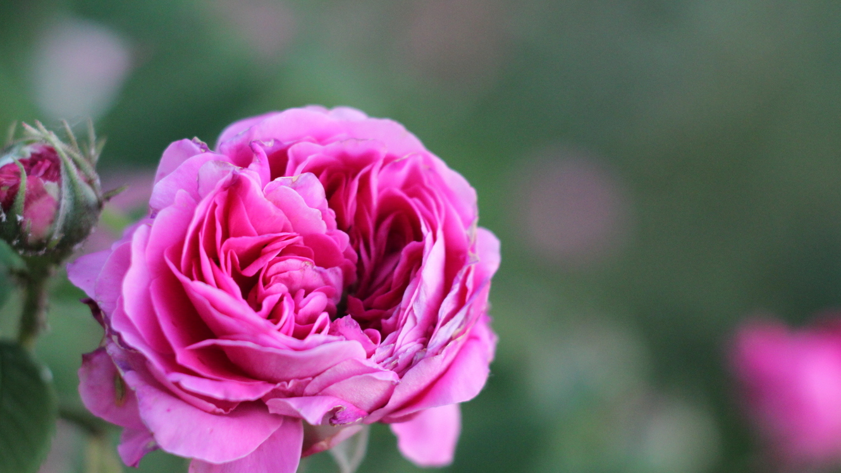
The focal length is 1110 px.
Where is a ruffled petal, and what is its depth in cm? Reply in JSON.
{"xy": [201, 423], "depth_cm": 16.7}
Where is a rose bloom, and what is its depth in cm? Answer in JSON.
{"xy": [291, 304], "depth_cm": 17.6}
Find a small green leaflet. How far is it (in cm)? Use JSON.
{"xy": [12, 432], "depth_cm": 19.4}
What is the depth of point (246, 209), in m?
0.179
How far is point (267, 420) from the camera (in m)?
0.173
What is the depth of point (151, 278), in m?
0.170
